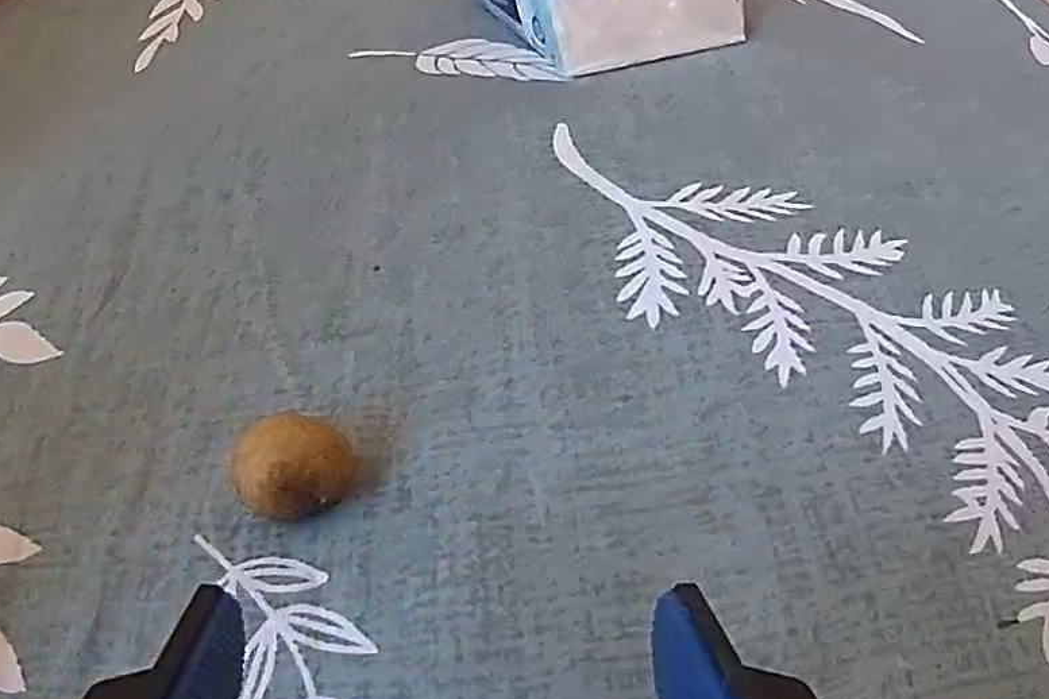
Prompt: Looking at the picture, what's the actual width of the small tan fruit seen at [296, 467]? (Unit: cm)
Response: 2.8

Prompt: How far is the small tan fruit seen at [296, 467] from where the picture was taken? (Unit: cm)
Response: 18.5

